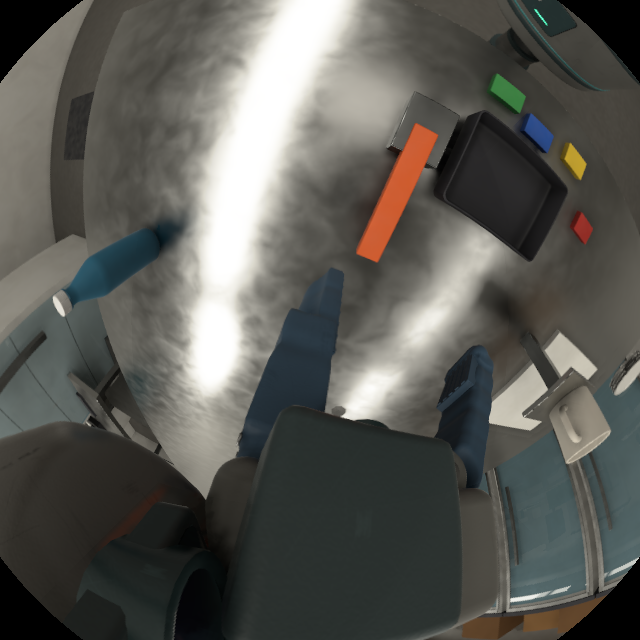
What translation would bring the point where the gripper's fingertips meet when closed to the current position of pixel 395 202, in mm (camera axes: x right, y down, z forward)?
(77, -119, 95)

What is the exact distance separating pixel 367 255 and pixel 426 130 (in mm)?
173

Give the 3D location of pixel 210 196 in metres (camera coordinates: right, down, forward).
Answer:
(-0.167, -0.189, 0.307)

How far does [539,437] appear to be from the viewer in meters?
0.62

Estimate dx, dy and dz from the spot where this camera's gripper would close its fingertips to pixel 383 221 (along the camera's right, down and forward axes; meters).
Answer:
(0.065, -0.100, 0.111)

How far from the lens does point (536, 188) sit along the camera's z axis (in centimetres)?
21.6

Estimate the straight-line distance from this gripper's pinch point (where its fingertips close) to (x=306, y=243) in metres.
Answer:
0.21

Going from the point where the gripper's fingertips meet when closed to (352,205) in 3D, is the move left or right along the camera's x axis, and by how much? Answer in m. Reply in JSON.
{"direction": "right", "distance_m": 0.034}

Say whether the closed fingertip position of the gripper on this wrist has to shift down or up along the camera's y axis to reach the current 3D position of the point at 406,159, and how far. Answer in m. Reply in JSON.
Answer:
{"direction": "up", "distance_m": 0.161}

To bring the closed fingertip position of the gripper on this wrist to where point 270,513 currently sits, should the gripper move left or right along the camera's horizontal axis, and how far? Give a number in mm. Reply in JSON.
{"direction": "left", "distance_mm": 16}

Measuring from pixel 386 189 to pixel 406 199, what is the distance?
2.6 centimetres

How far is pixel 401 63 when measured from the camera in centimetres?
16.5

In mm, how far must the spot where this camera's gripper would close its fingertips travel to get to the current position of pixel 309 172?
221

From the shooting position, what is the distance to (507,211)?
0.25 m

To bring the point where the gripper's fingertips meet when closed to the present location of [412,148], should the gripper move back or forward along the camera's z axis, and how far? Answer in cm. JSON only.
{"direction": "forward", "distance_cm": 5.4}

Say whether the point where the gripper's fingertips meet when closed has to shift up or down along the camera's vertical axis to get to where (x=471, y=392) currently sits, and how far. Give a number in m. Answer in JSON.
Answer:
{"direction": "down", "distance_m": 0.053}

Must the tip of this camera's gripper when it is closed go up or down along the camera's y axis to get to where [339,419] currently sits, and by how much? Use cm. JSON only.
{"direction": "down", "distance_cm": 3.1}

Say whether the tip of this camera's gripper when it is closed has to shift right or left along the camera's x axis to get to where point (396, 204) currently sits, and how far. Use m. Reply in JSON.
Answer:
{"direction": "right", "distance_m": 0.078}

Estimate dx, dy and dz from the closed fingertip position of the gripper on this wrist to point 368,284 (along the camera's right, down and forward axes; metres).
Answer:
(0.065, -0.039, 0.214)

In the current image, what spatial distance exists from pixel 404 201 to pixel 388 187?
0.081ft
